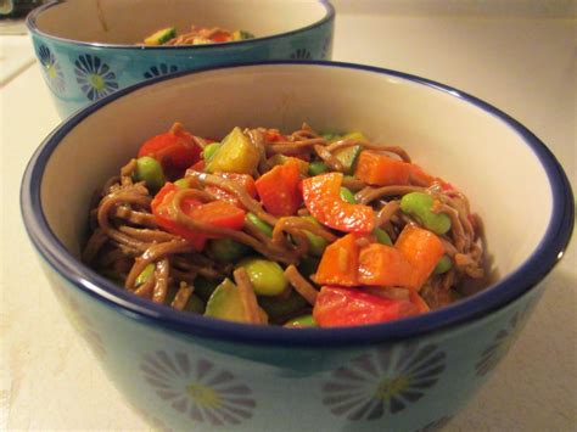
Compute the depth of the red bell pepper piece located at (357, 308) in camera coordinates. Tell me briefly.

The depth is 22.3 cm.

